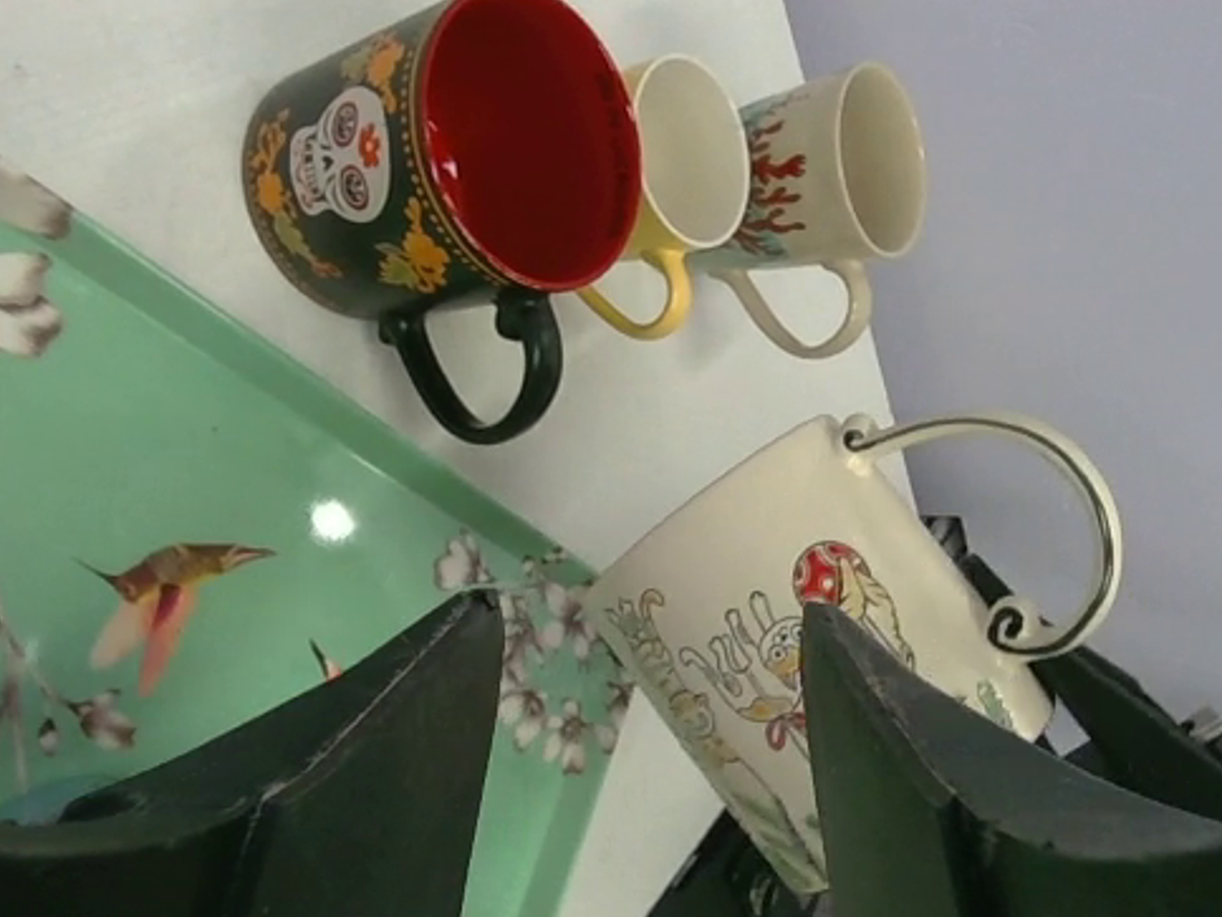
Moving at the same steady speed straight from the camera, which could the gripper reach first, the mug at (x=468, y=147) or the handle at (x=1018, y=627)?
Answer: The handle.
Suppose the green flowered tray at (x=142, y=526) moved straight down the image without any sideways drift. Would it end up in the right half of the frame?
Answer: No.
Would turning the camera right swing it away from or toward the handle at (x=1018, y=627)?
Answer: Toward.
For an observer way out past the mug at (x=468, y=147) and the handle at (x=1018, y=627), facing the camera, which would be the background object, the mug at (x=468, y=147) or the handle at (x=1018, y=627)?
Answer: The handle.
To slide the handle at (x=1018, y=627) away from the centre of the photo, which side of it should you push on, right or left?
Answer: Left.
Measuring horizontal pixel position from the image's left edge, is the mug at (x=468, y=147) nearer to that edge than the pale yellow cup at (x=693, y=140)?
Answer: Yes.
